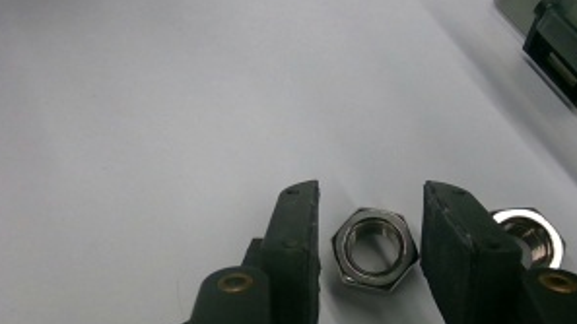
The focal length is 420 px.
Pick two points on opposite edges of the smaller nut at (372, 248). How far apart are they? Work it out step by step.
Actual size ≈ 1.8 cm
Edges: (346, 222), (402, 278)
Size in the image = √((402 - 346)² + (278 - 222)²) = 79 px
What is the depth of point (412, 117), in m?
0.136
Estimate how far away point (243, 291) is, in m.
0.065
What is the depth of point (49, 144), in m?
0.143
